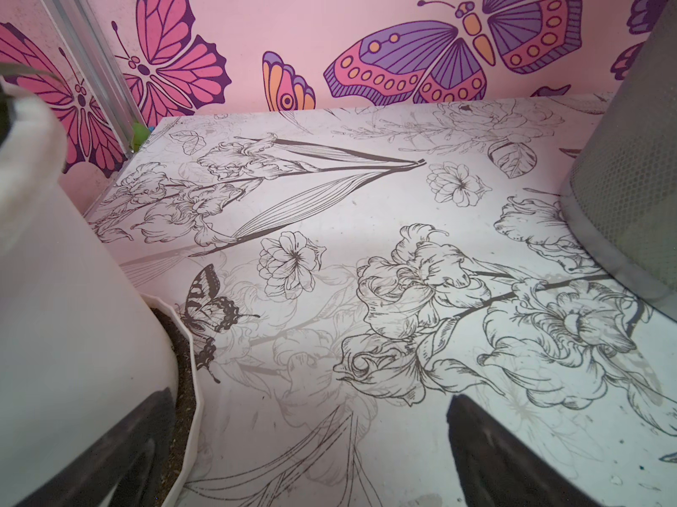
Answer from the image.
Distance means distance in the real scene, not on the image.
> How far are the spot at pixel (601,212) and the spot at pixel (562,258) from each other?
~3.7 cm
> The spot at pixel (328,435) vs the spot at pixel (503,268), which is nearer the lens?
That's the spot at pixel (328,435).
> In this picture, how far from the camera is the spot at pixel (562,258)?
The spot at pixel (562,258) sits about 23.2 cm away.
> How far into the scene is the spot at pixel (601,212), counting from the camera?
Roughly 22.0 cm from the viewpoint.
> From where this photo was taken, how far away is the spot at pixel (178,270)?
About 22.0 cm.
> Quick one: depth of the spot at pixel (496,274)?
Roughly 22.2 cm.
> dist the spot at pixel (503,268) to the spot at pixel (496,274)?
I get 0.9 cm.
